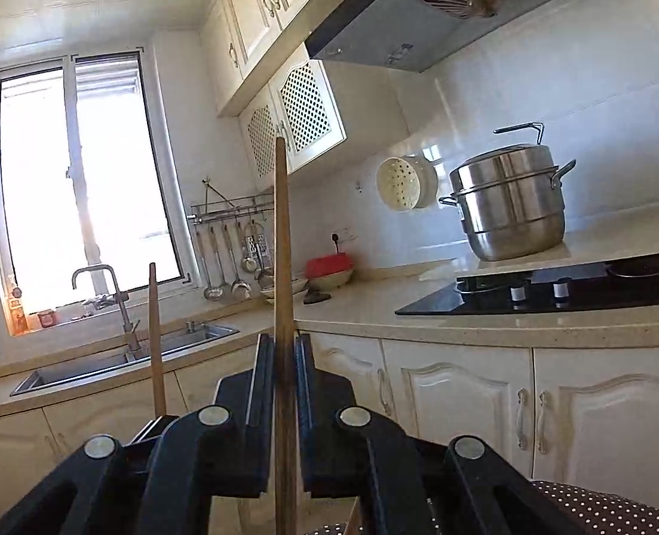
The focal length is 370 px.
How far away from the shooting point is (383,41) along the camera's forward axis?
93.1 cm

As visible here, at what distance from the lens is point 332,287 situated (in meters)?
1.73

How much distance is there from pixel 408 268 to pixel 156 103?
4.817ft

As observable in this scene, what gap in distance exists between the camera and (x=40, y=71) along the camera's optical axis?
1276 mm

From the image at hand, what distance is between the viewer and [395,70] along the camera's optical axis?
51.42 inches

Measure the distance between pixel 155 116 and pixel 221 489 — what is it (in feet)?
6.34

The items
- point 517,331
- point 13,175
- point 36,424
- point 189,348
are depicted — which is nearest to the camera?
point 517,331

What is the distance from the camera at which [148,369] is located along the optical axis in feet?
3.09

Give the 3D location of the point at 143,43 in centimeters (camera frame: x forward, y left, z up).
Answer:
(156.3, 99.1, 123.9)

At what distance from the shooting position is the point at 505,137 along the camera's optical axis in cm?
103.5

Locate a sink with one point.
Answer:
[126,362]

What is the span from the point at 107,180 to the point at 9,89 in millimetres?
820

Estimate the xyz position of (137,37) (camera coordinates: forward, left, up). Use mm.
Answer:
(1532, 1017, 1270)

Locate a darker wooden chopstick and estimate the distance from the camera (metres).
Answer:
(282, 242), 0.162 metres

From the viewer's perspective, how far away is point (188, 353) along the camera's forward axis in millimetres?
1024

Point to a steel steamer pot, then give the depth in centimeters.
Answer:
(509, 206), 76.0 centimeters

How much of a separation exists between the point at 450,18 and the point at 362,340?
0.96 meters

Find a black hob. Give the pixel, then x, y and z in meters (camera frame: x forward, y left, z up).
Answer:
[568,291], at (0.586, -0.451, -0.048)

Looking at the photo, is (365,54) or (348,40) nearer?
(348,40)

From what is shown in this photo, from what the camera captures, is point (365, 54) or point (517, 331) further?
point (365, 54)

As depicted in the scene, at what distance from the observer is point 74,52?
136.4cm
